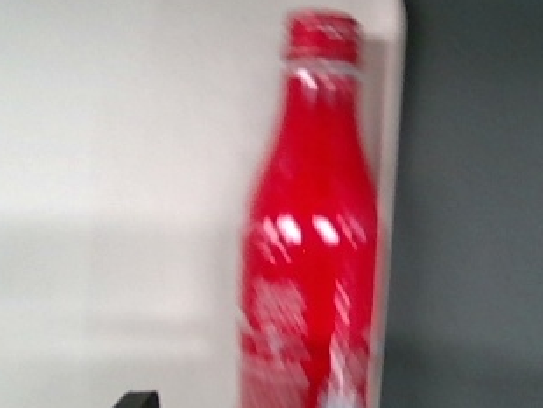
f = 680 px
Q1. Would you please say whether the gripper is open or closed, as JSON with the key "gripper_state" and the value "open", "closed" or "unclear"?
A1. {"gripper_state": "unclear"}

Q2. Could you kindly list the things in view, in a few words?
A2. Red bottle, whitish surface with raised edge, dark grey area, small black tip

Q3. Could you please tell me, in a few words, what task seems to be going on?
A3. Possibly reaching for a red bottle

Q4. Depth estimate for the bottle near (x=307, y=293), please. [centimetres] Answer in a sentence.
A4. Seen from the camera, the bottle near (x=307, y=293) lies at a depth of 23.5 cm.

